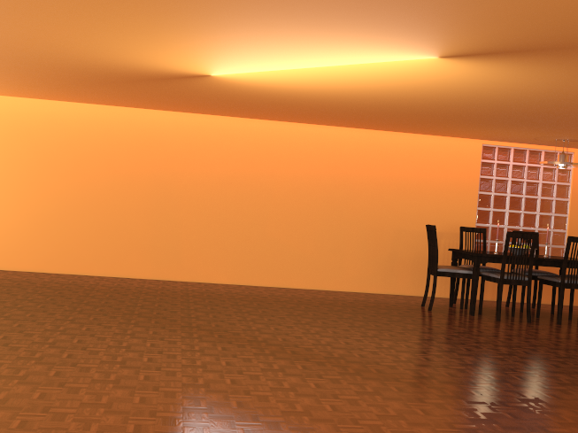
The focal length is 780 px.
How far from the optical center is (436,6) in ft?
10.2

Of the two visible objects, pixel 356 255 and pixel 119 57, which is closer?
pixel 119 57

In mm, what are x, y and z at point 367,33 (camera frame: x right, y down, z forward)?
(368, -856, 3675)

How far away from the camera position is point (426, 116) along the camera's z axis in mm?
6598

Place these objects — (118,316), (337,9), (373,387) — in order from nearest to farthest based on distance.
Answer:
1. (337,9)
2. (373,387)
3. (118,316)

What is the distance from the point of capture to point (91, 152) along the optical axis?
805 cm

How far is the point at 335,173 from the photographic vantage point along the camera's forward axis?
8.41 meters

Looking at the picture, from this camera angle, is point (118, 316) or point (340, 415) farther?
point (118, 316)

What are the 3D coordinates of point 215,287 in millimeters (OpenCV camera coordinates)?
(-741, 714, 7902)

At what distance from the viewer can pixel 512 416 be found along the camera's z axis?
3.59 meters

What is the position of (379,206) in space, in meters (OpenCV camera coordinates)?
(0.98, -0.10, 8.49)

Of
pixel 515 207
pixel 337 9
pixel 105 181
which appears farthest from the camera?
pixel 515 207

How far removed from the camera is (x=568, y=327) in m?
6.93

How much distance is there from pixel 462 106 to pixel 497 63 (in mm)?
1721

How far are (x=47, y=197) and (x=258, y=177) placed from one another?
7.12ft

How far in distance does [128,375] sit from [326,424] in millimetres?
1114

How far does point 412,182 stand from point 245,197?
1.83 metres

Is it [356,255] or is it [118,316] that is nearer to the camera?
[118,316]

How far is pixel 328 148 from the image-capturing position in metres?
8.40

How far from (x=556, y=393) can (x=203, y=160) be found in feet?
16.1

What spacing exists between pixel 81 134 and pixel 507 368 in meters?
5.08

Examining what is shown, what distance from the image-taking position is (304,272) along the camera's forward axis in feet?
27.5

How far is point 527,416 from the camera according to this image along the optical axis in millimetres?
3609
